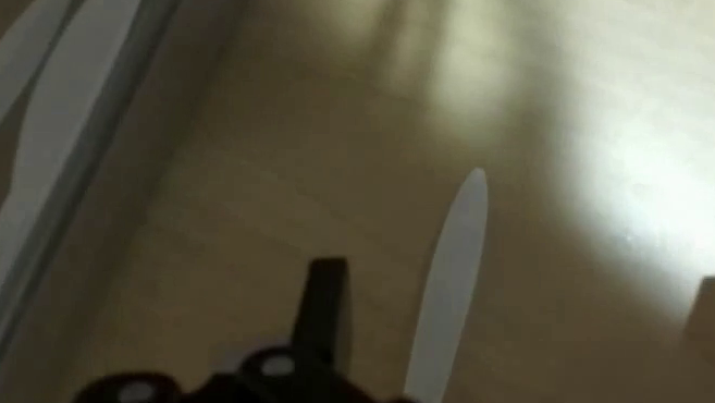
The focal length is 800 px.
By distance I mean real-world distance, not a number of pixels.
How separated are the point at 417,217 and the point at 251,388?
92mm

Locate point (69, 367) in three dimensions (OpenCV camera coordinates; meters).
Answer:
(-0.069, 0.040, 0.198)

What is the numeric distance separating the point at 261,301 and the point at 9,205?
0.063m

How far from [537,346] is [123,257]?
10.3 cm

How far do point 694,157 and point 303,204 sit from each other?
0.097 metres

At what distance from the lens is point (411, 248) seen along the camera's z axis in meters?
0.195

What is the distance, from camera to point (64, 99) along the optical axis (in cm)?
19.8

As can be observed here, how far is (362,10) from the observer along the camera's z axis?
0.204 meters

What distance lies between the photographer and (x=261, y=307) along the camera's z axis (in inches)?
7.73

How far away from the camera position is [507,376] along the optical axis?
0.189 metres

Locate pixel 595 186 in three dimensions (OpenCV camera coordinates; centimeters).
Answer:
(5.9, -0.4, 19.3)

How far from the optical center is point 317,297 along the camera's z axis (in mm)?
137

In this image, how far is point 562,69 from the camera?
0.197 meters

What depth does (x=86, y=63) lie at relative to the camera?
19.9 cm

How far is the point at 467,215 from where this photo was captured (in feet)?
0.639

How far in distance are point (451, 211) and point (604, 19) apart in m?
0.062

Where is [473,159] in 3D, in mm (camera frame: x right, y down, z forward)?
(29, -10, 196)

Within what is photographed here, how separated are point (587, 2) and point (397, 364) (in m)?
0.102
